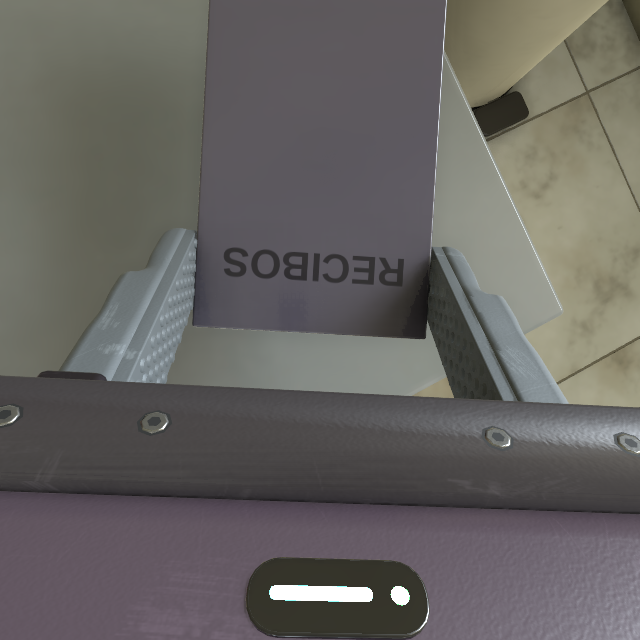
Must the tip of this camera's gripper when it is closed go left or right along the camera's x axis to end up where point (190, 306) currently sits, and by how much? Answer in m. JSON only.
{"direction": "left", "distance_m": 0.037}

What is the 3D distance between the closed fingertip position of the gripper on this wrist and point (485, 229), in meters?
0.116

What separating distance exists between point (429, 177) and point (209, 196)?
69mm

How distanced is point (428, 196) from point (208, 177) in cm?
6.9

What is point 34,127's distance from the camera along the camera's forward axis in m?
0.211

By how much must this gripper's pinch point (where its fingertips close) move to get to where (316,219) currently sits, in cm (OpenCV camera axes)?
(0.1, -1.3, -0.9)

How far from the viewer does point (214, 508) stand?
0.060 m

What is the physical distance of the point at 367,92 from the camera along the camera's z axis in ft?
0.504

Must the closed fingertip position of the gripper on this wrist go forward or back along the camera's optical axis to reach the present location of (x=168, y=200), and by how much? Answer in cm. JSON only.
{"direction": "forward", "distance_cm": 5.6}

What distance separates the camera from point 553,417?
0.257 ft

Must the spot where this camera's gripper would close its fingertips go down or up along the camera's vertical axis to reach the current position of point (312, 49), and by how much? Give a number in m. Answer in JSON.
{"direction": "up", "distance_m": 0.066}

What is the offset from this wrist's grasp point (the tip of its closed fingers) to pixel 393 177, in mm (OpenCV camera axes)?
(25, -27, -8)

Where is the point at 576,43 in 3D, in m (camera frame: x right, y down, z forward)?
(0.468, -0.505, 0.897)

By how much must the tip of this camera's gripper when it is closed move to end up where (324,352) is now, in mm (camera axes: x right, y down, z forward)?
(4, 33, 66)

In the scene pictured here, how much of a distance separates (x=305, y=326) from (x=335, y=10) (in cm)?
9.8

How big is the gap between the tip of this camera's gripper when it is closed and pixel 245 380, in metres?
0.083

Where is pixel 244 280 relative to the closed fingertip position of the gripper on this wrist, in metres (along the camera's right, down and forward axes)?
(-0.021, 0.006, -0.010)

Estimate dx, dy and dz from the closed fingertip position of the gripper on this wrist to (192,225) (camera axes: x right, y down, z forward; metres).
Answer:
(-0.055, -0.024, 0.058)

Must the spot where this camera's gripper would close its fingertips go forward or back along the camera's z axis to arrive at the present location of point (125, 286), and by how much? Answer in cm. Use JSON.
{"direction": "back", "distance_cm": 4.0}

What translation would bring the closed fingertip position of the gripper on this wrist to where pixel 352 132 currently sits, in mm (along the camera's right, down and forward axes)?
(12, -40, -9)
